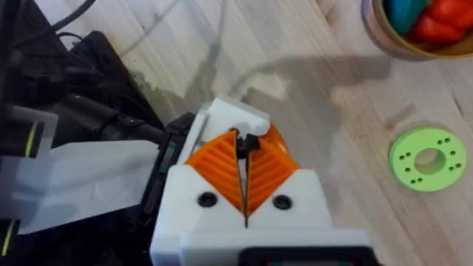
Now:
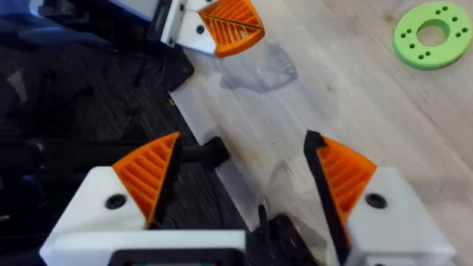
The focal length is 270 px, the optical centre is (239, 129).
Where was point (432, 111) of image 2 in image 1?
[408, 222]
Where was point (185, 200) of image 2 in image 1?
hidden
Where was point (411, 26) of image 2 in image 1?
[411, 150]
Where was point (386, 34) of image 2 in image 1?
[385, 143]
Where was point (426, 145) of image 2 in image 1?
[395, 249]
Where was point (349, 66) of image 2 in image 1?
[341, 167]
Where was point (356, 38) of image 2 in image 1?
[354, 141]
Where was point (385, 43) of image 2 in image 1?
[381, 152]
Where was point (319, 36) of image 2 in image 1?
[316, 129]
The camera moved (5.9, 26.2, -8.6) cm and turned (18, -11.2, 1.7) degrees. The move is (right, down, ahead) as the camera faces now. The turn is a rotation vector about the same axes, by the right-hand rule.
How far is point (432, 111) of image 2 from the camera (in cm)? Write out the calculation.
In image 1: (408, 222)
Lens distortion: small
With the camera's turn undone = (408, 222) rotated by (-18, 11.2, -1.7) degrees = (547, 355)
Shift in y = 355 - 111 = 244 px
Pixels from centre = 355 - 129 = 226 px
Depth = (focal length * move down - pixels from centre * move ahead) / shift = (270 * 26.2 - 226 * (-8.6)) / 244 = (7074 - (-1943.6)) / 244 = 9017.6 / 244 = 37.0 cm
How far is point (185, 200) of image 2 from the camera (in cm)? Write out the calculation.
In image 1: hidden, so can't triangulate
Estimated depth ~ 137.6 cm
